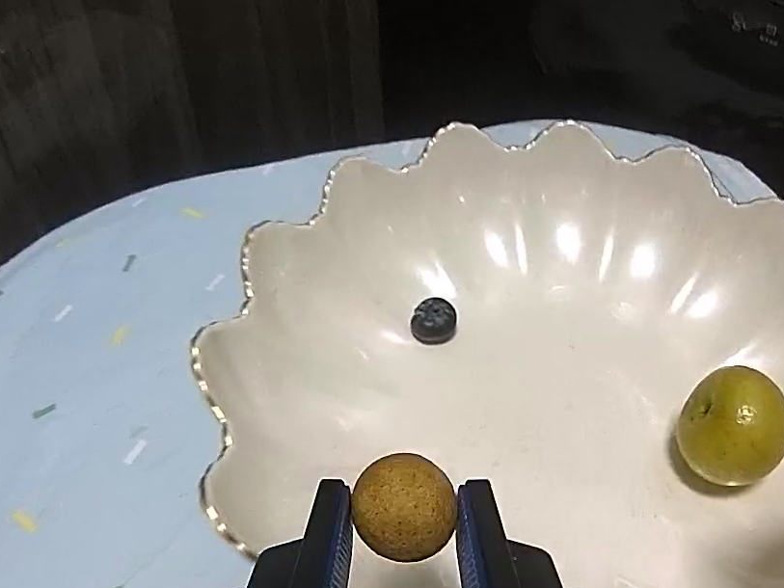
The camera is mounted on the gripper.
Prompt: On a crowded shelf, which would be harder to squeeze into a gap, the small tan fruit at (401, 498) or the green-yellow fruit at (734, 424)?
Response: the green-yellow fruit

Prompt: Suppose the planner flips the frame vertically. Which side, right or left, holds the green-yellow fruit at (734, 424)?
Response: right

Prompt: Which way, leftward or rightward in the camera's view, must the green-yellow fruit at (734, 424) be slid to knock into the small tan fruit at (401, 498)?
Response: leftward

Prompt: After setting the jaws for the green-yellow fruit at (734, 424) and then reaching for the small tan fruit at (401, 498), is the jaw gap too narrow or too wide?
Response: too wide

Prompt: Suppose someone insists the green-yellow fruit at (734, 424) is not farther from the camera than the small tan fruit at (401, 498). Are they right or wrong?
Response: wrong

